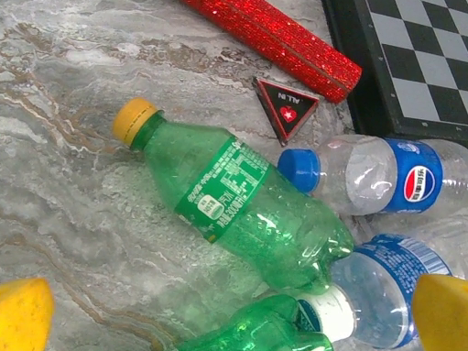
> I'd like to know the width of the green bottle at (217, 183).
5.6 cm.
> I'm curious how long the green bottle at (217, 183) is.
15.2 cm.
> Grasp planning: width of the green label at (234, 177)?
2.9 cm.
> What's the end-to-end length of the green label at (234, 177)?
5.5 cm.
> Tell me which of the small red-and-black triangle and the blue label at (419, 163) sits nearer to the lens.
The blue label.
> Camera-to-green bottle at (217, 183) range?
19.7 cm.
